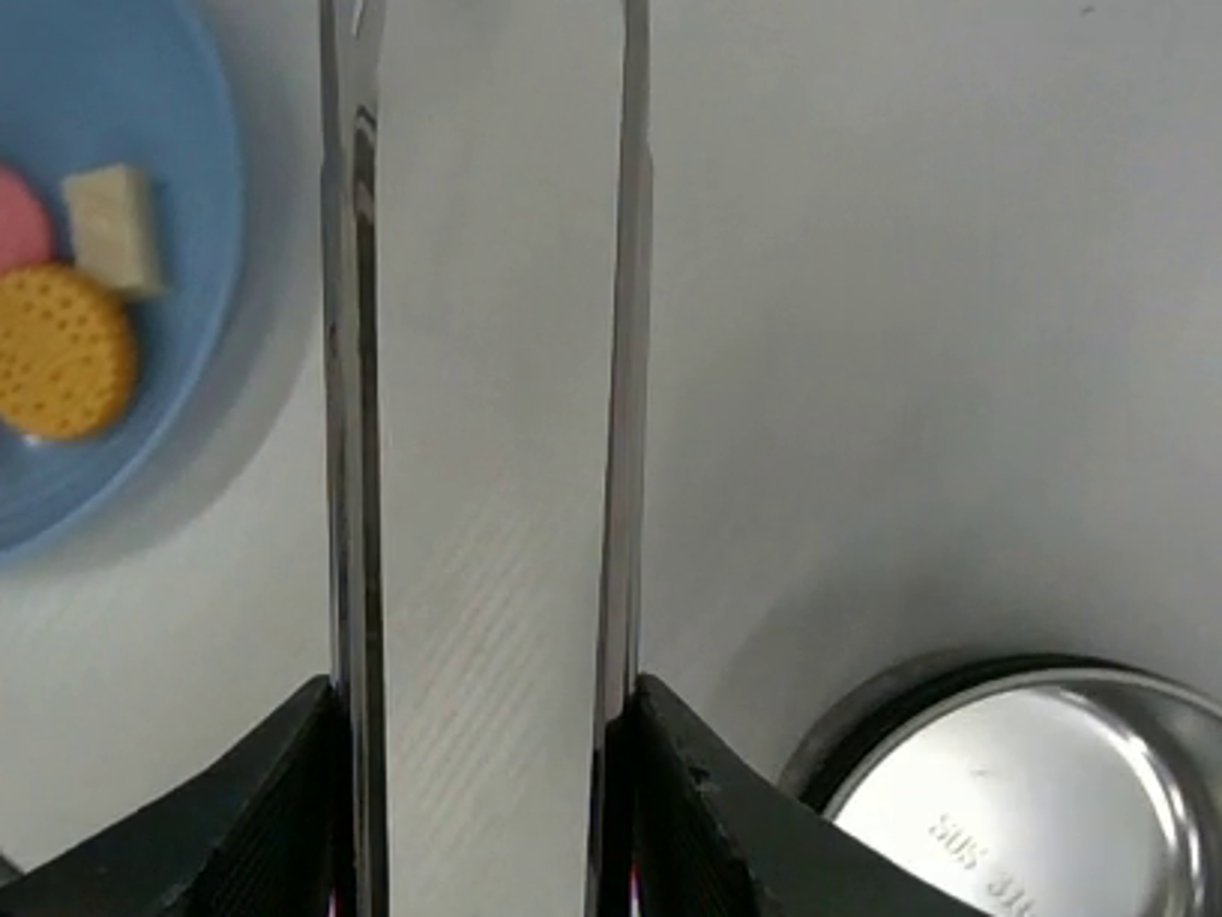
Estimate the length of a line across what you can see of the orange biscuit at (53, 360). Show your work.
Real size ≈ 4.5 cm
Endpoints: (35, 268), (69, 439)
Apparent size = √((69 − 35)² + (439 − 268)²) = 174 px
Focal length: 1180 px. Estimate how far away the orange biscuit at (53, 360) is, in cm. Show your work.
Distance from the camera = focal length × real size ÷ apparent size = 1180 × 4.5 ÷ 174 = 30.5 cm
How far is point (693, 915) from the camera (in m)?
0.091
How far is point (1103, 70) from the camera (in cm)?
29.7
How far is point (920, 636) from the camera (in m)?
0.302
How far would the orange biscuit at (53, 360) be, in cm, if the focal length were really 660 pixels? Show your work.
Distance from the camera = focal length × real size ÷ apparent size = 660 × 4.5 ÷ 174 = 17.1 cm
